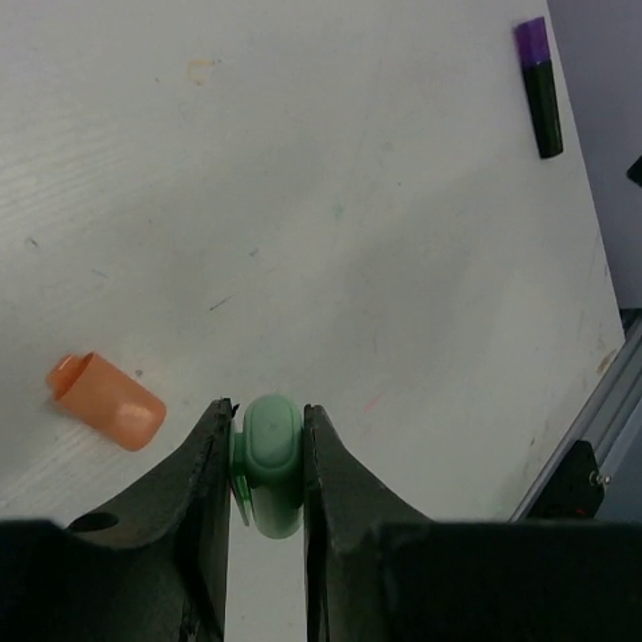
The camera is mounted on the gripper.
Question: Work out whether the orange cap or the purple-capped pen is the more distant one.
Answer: the purple-capped pen

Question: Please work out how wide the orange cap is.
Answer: 2.2 cm

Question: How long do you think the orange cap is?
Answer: 4.6 cm

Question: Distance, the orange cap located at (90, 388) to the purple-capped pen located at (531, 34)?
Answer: 40.6 cm

